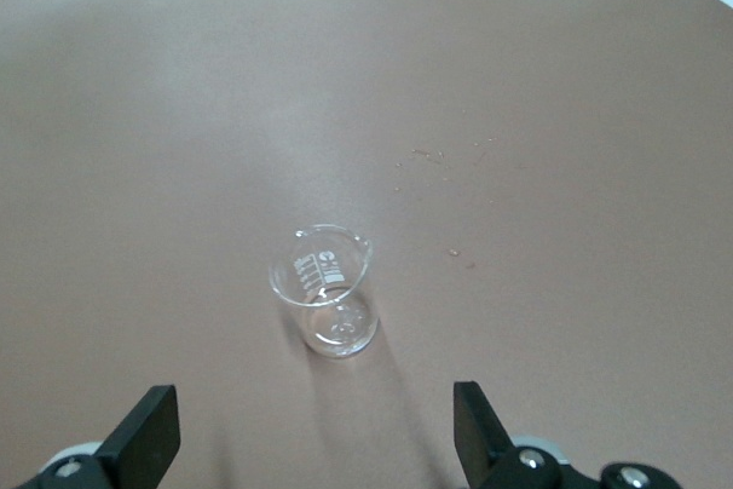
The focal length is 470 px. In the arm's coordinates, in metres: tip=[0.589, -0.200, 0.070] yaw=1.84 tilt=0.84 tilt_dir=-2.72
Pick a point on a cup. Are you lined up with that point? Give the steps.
Cup: at (317, 271)
Where the gripper would land if lowered vertically: (353, 449)
Error right in the picture ≈ -0.021 m
Error up in the picture ≈ 0.105 m
Picture right, in the arm's axes = (cos(yaw), sin(yaw)) = (cos(1.84), sin(1.84)) = (-0.266, 0.964)
Picture up, in the arm's axes = (-sin(yaw), cos(yaw)) = (-0.964, -0.266)
Move = error right · picture right + error up · picture up = -0.021 · (-0.266, 0.964) + 0.105 · (-0.964, -0.266) = (-0.096, -0.048) m
Target = tip + move = (0.589, -0.200) + (-0.096, -0.048) = (0.493, -0.248) m
Length of the move = √((-0.096)² + (-0.048)²) = 0.107 m
Lined up (within 0.02 m)? 0.107 ≥ 0.02, so no
